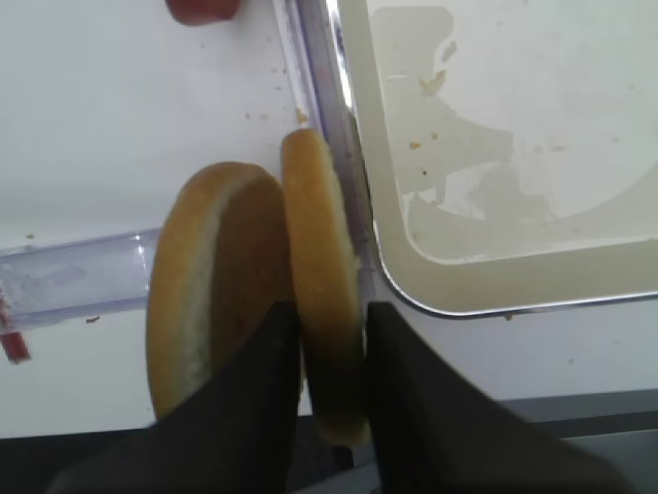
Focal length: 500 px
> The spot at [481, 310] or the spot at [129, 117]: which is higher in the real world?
spot at [481, 310]
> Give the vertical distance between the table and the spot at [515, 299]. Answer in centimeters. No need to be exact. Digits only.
2
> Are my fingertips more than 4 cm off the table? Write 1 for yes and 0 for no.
1
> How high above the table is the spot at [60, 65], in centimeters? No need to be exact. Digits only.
0
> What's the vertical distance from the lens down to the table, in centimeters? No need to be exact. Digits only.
19
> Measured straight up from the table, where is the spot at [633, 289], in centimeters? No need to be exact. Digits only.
2
